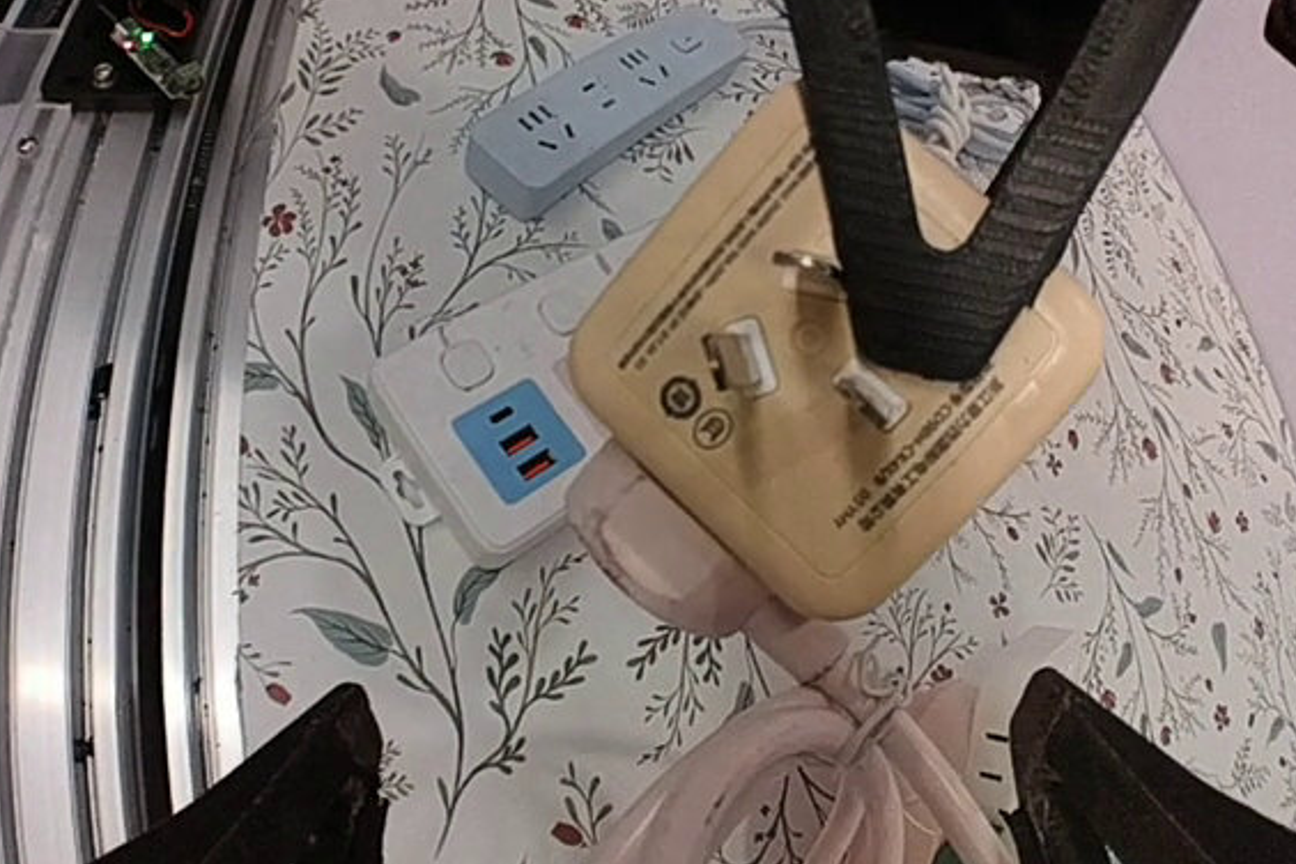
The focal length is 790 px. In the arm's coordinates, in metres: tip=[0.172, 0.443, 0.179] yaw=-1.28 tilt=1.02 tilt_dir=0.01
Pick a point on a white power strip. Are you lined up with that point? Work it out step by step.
White power strip: pixel (481, 412)
Spot straight below the gripper: (482, 733)
Gap right in the picture ≈ -0.012 m
Gap up in the picture ≈ 0.102 m
Picture right, in the arm's axes = (cos(yaw), sin(yaw)) = (cos(-1.28), sin(-1.28)) = (0.287, -0.958)
Picture up, in the arm's axes = (-sin(yaw), cos(yaw)) = (0.958, 0.287)
Move = gap right × picture right + gap up × picture up = -0.012 × (0.287, -0.958) + 0.102 × (0.958, 0.287) = (0.094, 0.041) m
Target = tip + move = (0.172, 0.443) + (0.094, 0.041) = (0.266, 0.484) m
Length of the move = √(0.094² + 0.041²) = 0.103 m
Lined up (within 0.02 m)? 0.103 ≥ 0.02, so no
